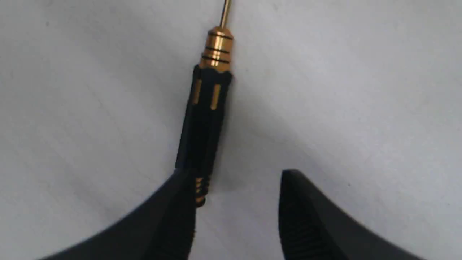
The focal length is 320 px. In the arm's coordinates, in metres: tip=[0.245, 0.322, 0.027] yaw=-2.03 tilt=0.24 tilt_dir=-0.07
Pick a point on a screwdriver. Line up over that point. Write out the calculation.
Screwdriver: at (206, 115)
Spot straight below the gripper: (243, 161)
Offset right in the image: about -0.016 m
Offset up in the image: about 0.024 m
Image right, in the arm's axes = (cos(yaw), sin(yaw)) = (cos(-2.03), sin(-2.03)) = (-0.443, -0.896)
Image up, in the arm's axes = (-sin(yaw), cos(yaw)) = (0.896, -0.443)
Move = offset right * image right + offset up * image up = -0.016 * (-0.443, -0.896) + 0.024 * (0.896, -0.443) = (0.029, 0.004) m
New position = tip + move = (0.245, 0.322) + (0.029, 0.004) = (0.274, 0.326) m
Length of the move = sqrt(0.029^2 + 0.004^2) = 0.029 m
Lined up to begin with (within 0.02 m)? 0.029 >= 0.02, so no
